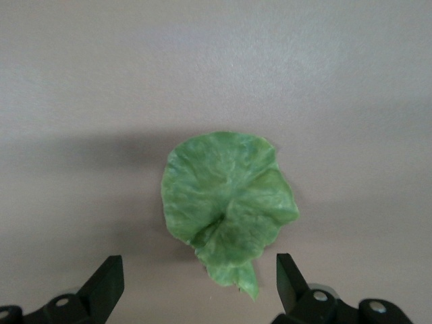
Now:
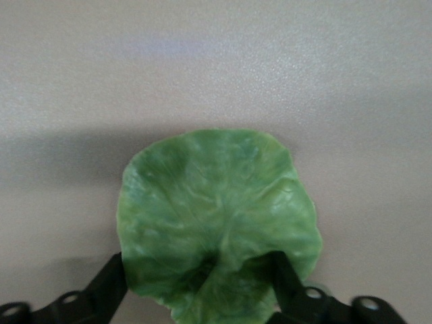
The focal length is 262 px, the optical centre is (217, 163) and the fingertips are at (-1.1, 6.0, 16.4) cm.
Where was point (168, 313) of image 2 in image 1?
[193, 251]
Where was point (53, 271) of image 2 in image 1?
[112, 221]
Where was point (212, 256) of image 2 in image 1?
[221, 213]
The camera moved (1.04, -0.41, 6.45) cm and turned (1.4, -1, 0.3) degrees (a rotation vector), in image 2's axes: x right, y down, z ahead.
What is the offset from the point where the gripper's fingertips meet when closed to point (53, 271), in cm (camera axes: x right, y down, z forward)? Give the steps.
In image 1: (112, 221)
Lens distortion: small
Corrected for the turn = (112, 221) rotated by (-1.4, 1, -0.3) degrees = (117, 228)
Shift in x = 117 - 53 = 64 px
Pixels from centre = 117 - 217 = -100 px
Depth = (focal length * move right - pixels from centre * move ahead) / shift = (262 * 1.04 - (-100) * 6.45) / 64 = (272.48 - (-645)) / 64 = 917.48 / 64 = 14.3 cm
Right of the camera ~ -9.1 cm
Down from the camera ~ 6.0 cm
From the fingertips = (right, down, depth) - fingertips = (-9.1, 6.0, 14.3) - (-1.1, 6.0, 16.4) = (-8.0, 0.0, -2.1) cm
If I closed now, would that point be between the fingertips? no
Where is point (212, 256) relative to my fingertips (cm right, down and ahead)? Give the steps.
In image 1: (221, 213)
Lens distortion: small
Corrected for the turn = (221, 213) rotated by (-1.4, 1, -0.3) degrees = (226, 220)
Shift in y = 220 - 256 = -36 px
Pixels from centre = 220 - 163 = 57 px
Depth = (focal length * move down - pixels from centre * move ahead) / shift = (262 * (-0.41) - 57 * 6.45) / (-36) = (-107.42 - 367.65) / (-36) = -475.07 / (-36) = 13.2 cm
Right of the camera = (x - centre x) * depth / focal length = (212 - 217) * 13.2 / 262 = -0.3 cm
Down from the camera = (y - centre y) * depth / focal length = (256 - 163) * 13.2 / 262 = 4.7 cm
From the fingertips = (right, down, depth) - fingertips = (-0.3, 4.7, 13.2) - (-1.1, 6.0, 16.4) = (0.8, -1.3, -3.2) cm
If I closed now, would that point be between the fingertips? maybe
